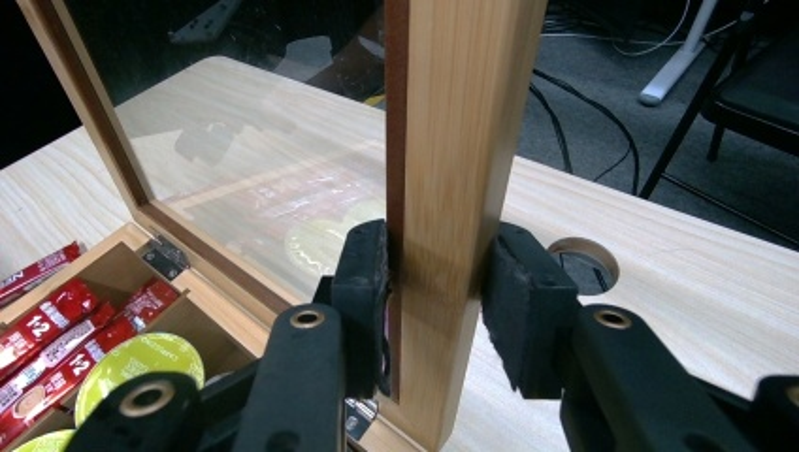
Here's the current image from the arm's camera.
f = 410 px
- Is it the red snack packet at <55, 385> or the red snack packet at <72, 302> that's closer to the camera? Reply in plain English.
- The nearer to the camera, of the red snack packet at <55, 385> and the red snack packet at <72, 302>, is the red snack packet at <55, 385>.
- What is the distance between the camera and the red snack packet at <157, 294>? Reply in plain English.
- The distance between the camera and the red snack packet at <157, 294> comes out to 0.243 m.
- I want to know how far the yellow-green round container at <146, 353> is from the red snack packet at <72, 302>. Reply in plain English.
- The yellow-green round container at <146, 353> and the red snack packet at <72, 302> sit about 0.066 m from each other.
